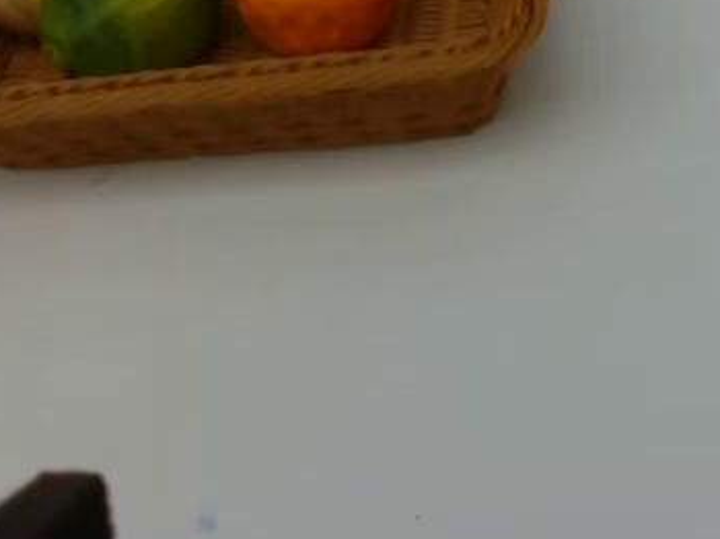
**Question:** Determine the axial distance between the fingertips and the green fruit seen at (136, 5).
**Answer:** Approx. 416 mm

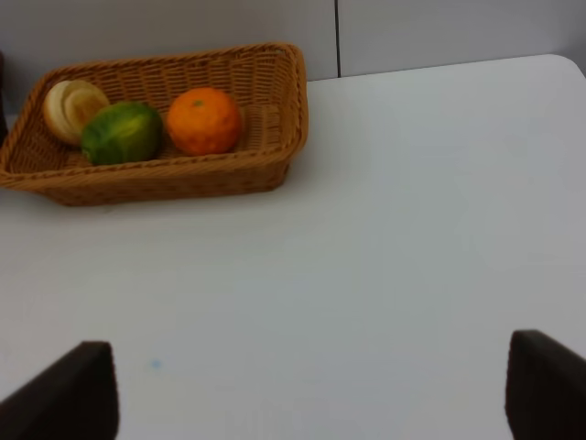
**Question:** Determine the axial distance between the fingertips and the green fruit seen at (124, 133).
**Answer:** Approx. 416 mm

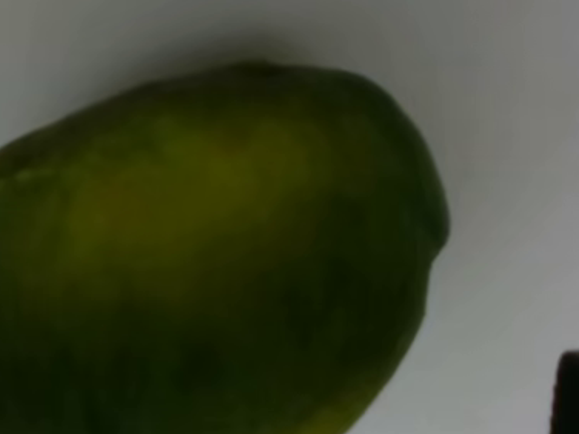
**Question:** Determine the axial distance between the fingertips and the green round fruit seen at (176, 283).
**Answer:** Approx. 9 mm

